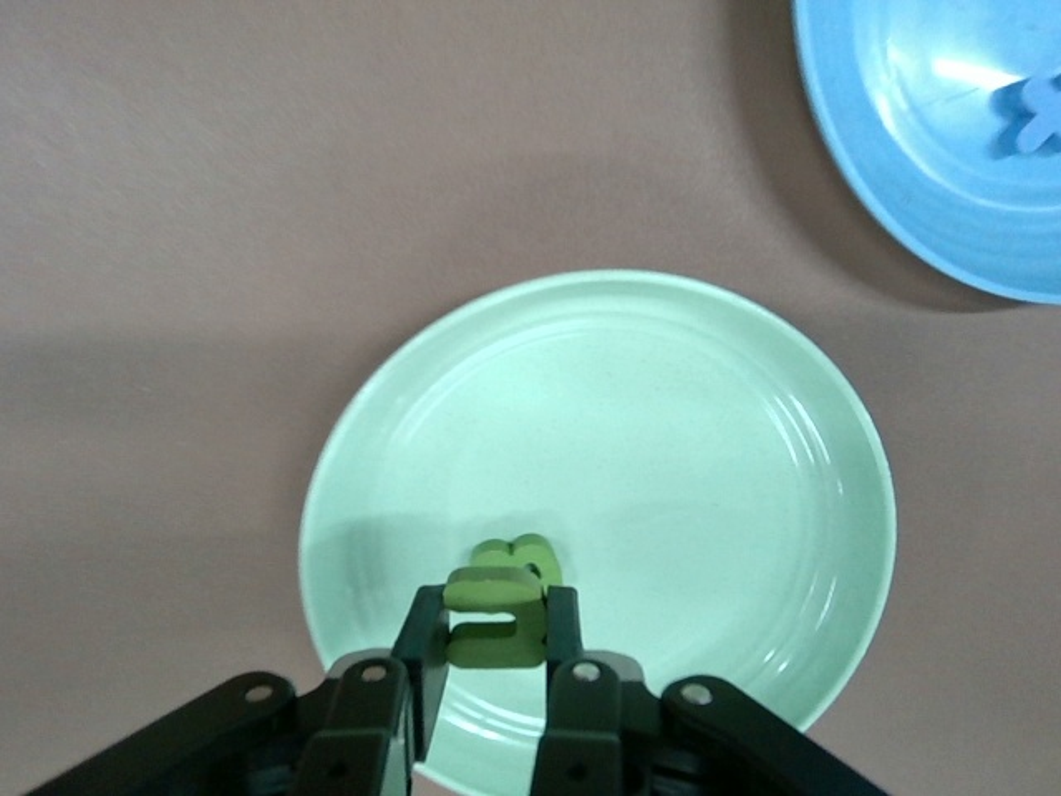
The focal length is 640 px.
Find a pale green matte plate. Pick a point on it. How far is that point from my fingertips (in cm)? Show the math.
Where the fingertips would meet: at (495, 648), depth ≈ 16.4 cm
Pale green matte plate: at (639, 418), depth ≈ 22.4 cm
Ahead = object depth - fingertip depth = 22.4 - 16.4 = 6.0 cm
Right of the fingertips ≈ 4.6 cm
Down from the fingertips ≈ -5.7 cm
Straight-line distance = √(ahead² + right² + down²) = √(6.0² + 4.6² + (-5.7)²) = 9.5 cm
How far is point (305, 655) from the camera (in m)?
0.243
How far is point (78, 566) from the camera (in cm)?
23.0
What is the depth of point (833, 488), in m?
0.225
